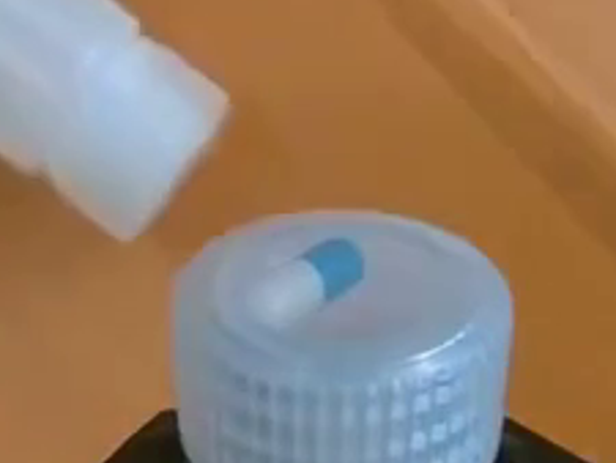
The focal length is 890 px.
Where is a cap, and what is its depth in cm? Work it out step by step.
Pixel: (340, 305)
Opposite edges: (176, 372), (505, 372)
Size in pixels = 505 - 176 = 329 px
True size ≈ 2.9 cm
Distance = focal length * true size / size in pixels = 890 * 2.9 / 329 = 7.8 cm
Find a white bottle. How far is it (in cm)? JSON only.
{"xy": [1, 58], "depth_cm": 13.3}
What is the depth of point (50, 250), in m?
0.168
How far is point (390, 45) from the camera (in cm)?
16.3
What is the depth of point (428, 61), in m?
0.163
